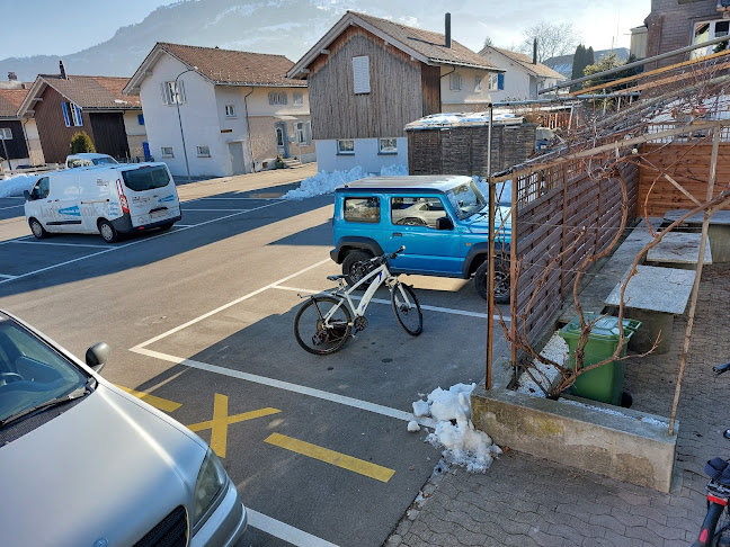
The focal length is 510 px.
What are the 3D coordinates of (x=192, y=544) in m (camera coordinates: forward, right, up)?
(3.06, -1.03, -1.62)

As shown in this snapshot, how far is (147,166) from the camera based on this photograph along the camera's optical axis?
1525cm

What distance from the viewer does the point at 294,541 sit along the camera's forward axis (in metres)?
3.90

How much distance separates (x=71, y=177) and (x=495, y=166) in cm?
1404

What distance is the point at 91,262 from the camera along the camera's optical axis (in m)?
13.4

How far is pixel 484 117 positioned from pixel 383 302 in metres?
12.4

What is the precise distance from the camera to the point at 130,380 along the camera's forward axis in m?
6.72

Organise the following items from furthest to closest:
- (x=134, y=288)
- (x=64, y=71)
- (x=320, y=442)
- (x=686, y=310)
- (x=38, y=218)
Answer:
(x=64, y=71), (x=38, y=218), (x=134, y=288), (x=686, y=310), (x=320, y=442)

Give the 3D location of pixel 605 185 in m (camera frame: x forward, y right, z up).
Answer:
(8.80, 4.14, 1.52)

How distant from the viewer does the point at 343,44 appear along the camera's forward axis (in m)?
26.0

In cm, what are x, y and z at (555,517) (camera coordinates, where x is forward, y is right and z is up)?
(393, 147, -187)

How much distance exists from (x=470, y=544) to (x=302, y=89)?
37519mm

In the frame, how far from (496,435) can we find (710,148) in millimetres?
9571

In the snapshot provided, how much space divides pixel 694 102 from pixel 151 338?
8953 millimetres

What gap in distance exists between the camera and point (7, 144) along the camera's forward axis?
143ft

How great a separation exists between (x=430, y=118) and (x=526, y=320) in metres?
16.9

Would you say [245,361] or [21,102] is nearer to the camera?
[245,361]

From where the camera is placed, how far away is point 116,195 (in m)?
14.8

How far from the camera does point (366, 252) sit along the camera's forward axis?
9.20 meters

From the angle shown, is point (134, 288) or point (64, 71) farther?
point (64, 71)

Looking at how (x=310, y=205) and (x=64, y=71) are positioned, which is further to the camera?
(x=64, y=71)

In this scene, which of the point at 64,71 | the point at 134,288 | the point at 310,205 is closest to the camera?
the point at 134,288

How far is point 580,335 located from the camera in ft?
15.7
